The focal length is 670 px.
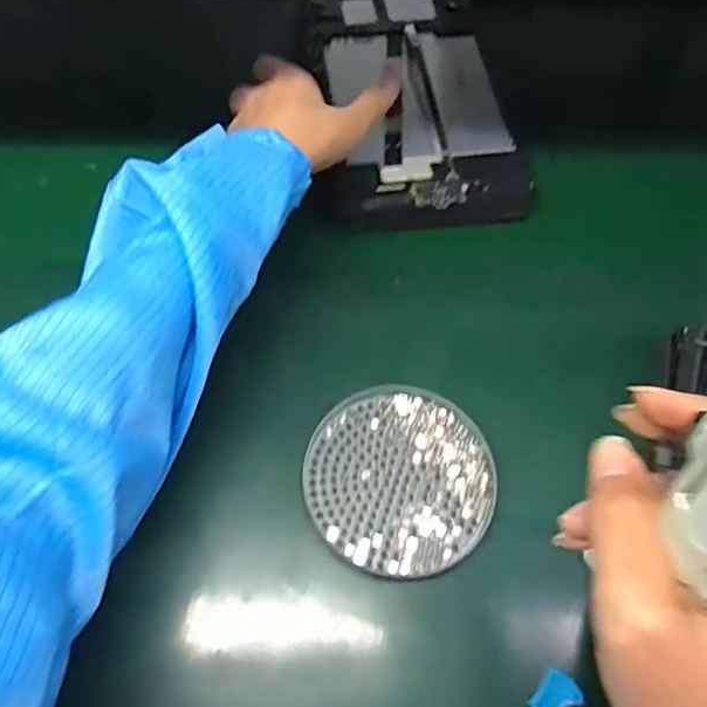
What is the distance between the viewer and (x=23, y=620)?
215 millimetres

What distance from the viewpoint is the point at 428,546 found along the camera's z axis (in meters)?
0.395

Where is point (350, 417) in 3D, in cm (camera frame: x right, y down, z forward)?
(-0.2, 4.1, 42.8)

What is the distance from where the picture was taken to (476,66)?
1.874ft

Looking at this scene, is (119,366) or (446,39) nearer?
(119,366)

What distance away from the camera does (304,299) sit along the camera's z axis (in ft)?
1.670

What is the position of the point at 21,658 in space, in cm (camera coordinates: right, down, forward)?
(-10.7, 9.8, 20.8)

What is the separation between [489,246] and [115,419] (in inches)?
12.93

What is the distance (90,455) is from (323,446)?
184mm

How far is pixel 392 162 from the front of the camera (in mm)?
519

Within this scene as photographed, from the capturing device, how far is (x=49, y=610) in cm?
22.6

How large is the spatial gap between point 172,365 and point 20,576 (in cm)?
12.2

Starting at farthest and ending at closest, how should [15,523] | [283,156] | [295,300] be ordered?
[295,300], [283,156], [15,523]

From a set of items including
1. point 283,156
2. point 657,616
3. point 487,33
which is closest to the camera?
point 657,616

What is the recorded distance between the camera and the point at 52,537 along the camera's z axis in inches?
9.95

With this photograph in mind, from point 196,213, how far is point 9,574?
0.185 meters

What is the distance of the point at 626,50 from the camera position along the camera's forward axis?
0.634 metres

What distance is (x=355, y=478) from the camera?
0.413 m

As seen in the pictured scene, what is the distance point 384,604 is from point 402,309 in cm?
21.9

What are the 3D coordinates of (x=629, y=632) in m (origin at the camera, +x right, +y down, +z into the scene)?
(0.079, 0.080, 0.195)

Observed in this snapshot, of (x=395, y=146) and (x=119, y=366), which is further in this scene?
(x=395, y=146)

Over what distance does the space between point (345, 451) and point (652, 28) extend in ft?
1.610

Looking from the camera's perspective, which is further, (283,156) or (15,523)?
(283,156)
